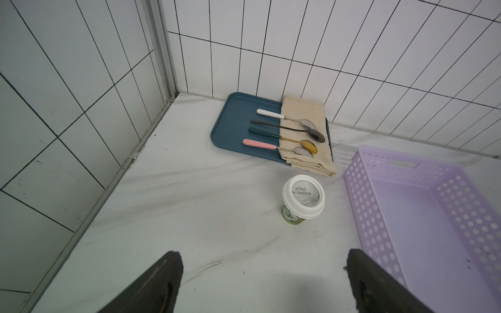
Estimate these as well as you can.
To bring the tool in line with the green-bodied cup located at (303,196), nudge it right.
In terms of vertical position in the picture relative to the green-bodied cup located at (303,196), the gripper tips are further down.
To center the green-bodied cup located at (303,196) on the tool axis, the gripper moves 3.1 inches to the right and 4.1 inches down.
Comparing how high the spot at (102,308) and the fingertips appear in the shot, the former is lower.
